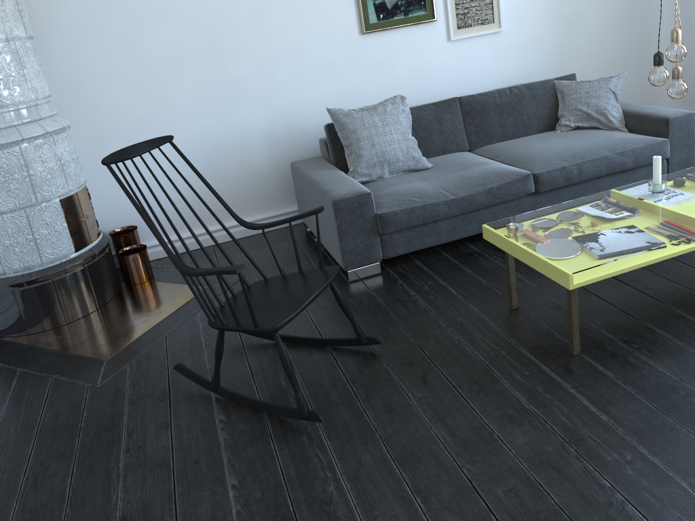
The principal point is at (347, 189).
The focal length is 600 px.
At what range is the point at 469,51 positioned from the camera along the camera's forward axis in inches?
172

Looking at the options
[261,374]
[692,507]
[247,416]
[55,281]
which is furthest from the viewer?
[55,281]

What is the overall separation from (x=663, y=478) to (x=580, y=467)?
0.72ft

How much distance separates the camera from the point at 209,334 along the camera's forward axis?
2.92 m

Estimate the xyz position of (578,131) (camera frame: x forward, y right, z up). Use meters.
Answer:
(4.01, 1.55, 0.38)

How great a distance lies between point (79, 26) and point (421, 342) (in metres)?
2.69

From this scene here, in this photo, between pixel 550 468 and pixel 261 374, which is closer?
pixel 550 468

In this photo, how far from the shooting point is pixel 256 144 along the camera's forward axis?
4044mm

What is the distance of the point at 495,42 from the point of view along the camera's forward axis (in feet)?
14.5

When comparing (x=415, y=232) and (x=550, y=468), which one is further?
(x=415, y=232)

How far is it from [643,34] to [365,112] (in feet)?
8.70

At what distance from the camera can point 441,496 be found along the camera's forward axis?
1768 mm

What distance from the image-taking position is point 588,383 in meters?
2.15

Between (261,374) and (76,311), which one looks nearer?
(261,374)

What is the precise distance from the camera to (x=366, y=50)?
4.13m

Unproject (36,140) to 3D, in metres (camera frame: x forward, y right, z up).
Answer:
(3.08, -1.60, 0.25)

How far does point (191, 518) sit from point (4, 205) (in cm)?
197

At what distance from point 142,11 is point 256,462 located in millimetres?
2740

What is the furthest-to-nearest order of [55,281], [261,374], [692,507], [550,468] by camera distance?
[55,281] > [261,374] > [550,468] > [692,507]

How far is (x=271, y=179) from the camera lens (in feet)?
13.6

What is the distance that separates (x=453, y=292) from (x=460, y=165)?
968 millimetres

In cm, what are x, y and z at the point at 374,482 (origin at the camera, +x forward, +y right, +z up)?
(186, 8, -91)

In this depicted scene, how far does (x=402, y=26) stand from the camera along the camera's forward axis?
414cm
